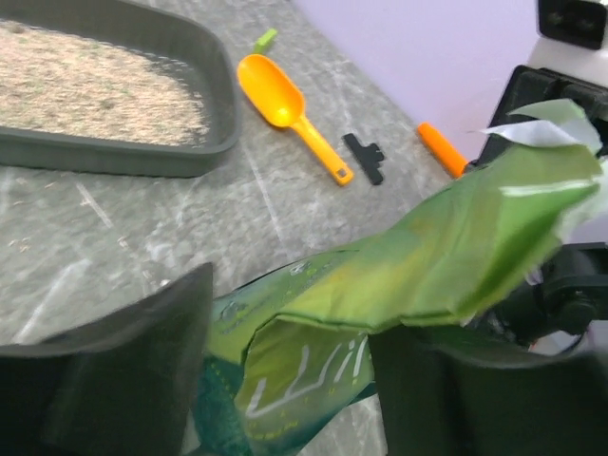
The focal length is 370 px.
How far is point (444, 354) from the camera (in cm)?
6.7
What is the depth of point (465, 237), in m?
0.099
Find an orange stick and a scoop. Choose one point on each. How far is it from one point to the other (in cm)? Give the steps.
Orange stick: pixel (435, 142), depth ~ 68.7 cm
Scoop: pixel (271, 90), depth ~ 53.0 cm
Gap in the image plane ~ 29.3 cm
Depth gap = 68.7 - 53.0 = 15.7 cm
Distance = sqrt(gap in the image plane**2 + depth gap**2) = sqrt(29.3**2 + 15.7**2) = 33.2 cm
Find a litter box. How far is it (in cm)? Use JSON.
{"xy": [146, 30], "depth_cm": 49.3}
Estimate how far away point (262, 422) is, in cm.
16.7
